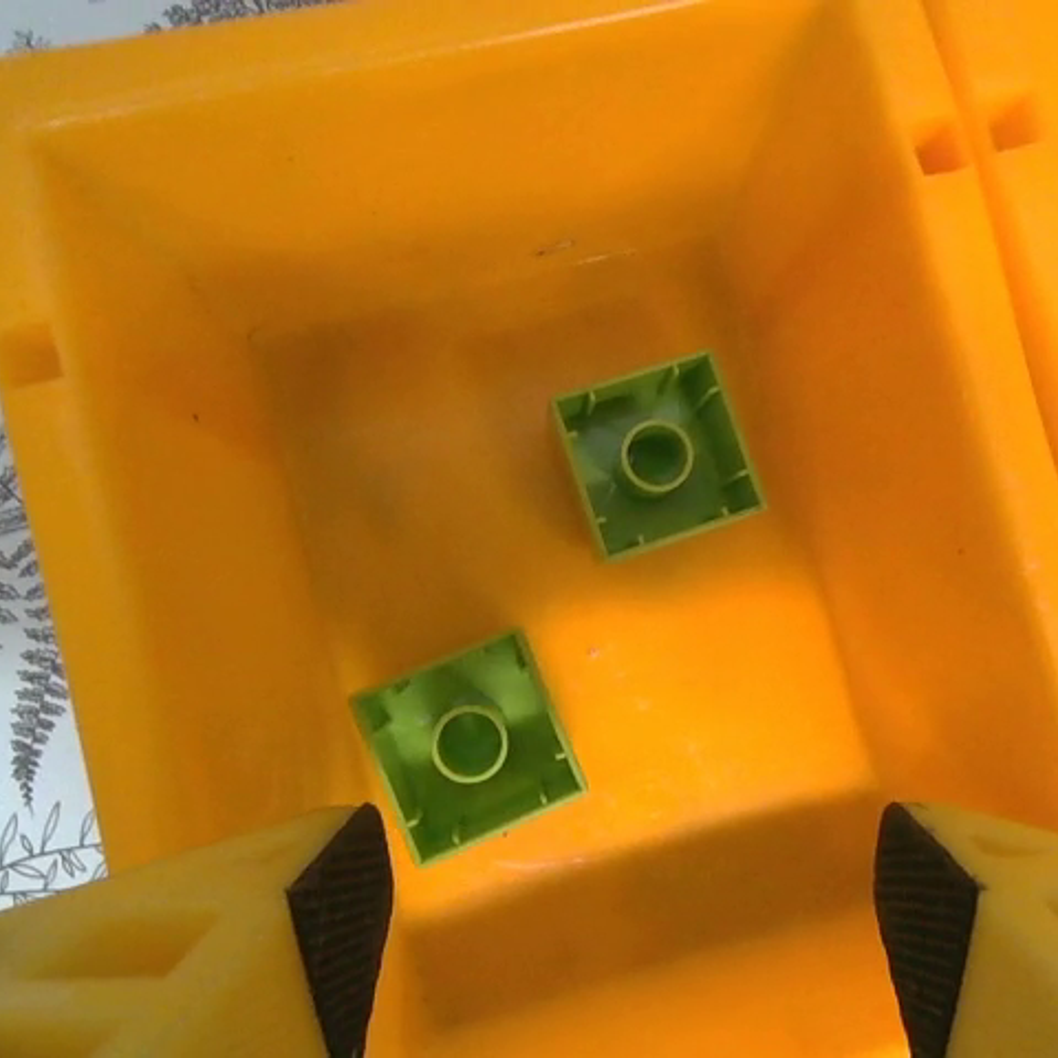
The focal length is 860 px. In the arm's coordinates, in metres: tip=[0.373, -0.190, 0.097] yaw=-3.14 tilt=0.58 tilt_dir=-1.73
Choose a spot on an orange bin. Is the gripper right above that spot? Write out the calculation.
Orange bin: pixel (303, 263)
Spot straight below the gripper: (587, 751)
Offset right in the image ≈ -0.049 m
Offset up in the image ≈ 0.086 m
Image right, in the arm's axes = (cos(yaw), sin(yaw)) = (cos(-3.14), sin(-3.14)) = (-1.000, -0.002)
Image up, in the arm's axes = (-sin(yaw), cos(yaw)) = (0.002, -1.000)
Move = offset right * image right + offset up * image up = -0.049 * (-1.000, -0.002) + 0.086 * (0.002, -1.000) = (0.049, -0.086) m
Goal = tip + move = (0.373, -0.190) + (0.049, -0.086) = (0.422, -0.276) m
Distance to move = sqrt(0.049^2 + (-0.086)^2) = 0.099 m
Lined up (within 0.02 m)? 0.099 >= 0.02, so no
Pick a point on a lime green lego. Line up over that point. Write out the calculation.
Lime green lego: pixel (468, 743)
Spot straight below the gripper: (587, 751)
Offset right in the image ≈ -0.022 m
Offset up in the image ≈ 0.004 m
Image right, in the arm's axes = (cos(yaw), sin(yaw)) = (cos(-3.14), sin(-3.14)) = (-1.000, -0.002)
Image up, in the arm's axes = (-sin(yaw), cos(yaw)) = (0.002, -1.000)
Move = offset right * image right + offset up * image up = -0.022 * (-1.000, -0.002) + 0.004 * (0.002, -1.000) = (0.022, -0.004) m
Goal = tip + move = (0.373, -0.190) + (0.022, -0.004) = (0.395, -0.194) m
Distance to move = sqrt(0.022^2 + (-0.004)^2) = 0.022 m
Lined up before the move (within 0.02 m)? 0.022 >= 0.02, so no
